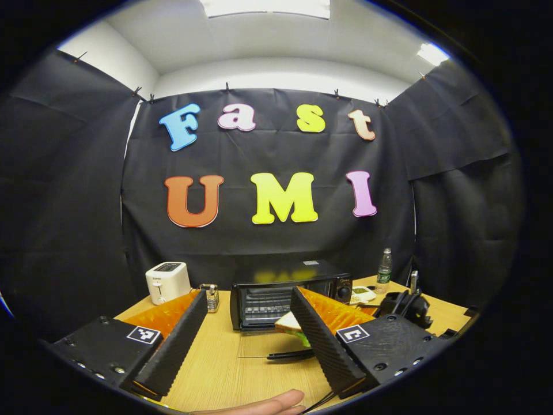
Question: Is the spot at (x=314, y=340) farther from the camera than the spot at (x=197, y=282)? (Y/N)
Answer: N

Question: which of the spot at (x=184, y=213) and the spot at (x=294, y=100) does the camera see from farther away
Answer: the spot at (x=294, y=100)

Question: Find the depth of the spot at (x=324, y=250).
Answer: 88.8 centimetres

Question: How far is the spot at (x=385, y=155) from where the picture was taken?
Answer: 98.3 centimetres

